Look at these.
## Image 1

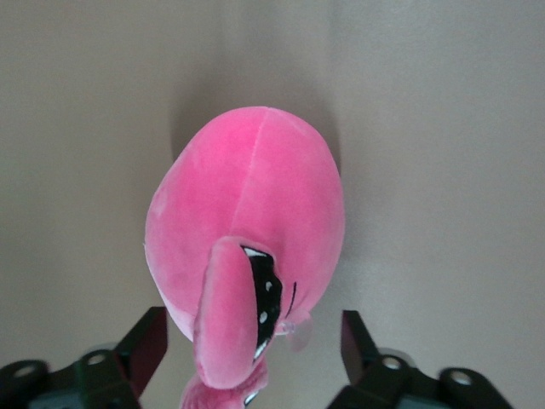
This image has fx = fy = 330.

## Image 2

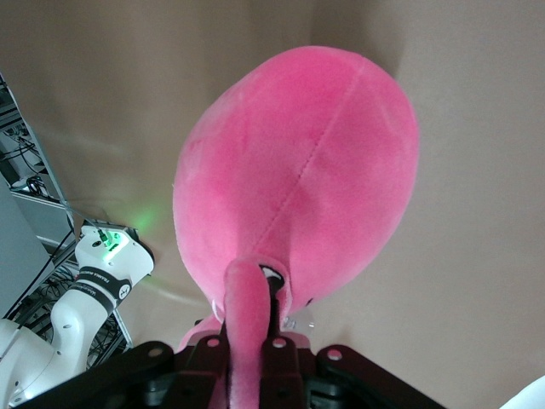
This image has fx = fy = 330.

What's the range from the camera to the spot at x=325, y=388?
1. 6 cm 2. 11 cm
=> 2.
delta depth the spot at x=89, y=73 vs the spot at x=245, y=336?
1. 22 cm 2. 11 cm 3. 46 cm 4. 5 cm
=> 3.
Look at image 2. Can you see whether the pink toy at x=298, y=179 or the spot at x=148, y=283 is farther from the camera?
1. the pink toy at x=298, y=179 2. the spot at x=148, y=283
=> 2.
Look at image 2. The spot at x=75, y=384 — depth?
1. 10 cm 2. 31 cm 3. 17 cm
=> 1.
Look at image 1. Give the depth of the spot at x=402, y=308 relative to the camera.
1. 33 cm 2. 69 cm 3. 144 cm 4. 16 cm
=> 1.
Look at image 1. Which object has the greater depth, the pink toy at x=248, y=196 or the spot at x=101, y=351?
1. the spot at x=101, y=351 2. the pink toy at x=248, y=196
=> 2.
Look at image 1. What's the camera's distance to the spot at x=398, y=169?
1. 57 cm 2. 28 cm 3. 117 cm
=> 2.
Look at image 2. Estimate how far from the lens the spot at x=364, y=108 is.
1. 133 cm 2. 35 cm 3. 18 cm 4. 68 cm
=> 3.
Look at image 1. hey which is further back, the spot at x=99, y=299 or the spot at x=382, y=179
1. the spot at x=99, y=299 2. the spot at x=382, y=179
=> 1.
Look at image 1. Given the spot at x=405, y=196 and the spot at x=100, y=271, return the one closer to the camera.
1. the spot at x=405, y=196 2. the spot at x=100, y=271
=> 1.
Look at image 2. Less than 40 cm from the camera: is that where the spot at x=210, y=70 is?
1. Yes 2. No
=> 2.
